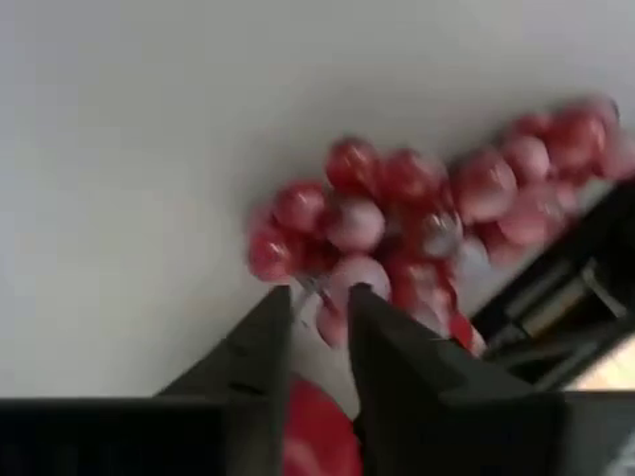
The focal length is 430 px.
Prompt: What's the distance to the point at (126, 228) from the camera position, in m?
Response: 0.155 m

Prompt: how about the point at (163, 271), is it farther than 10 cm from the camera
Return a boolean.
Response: True

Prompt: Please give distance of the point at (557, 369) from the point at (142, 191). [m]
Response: 0.186 m

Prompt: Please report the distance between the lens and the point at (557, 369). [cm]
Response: 19.2 cm

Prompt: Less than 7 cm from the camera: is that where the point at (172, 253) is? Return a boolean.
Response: False

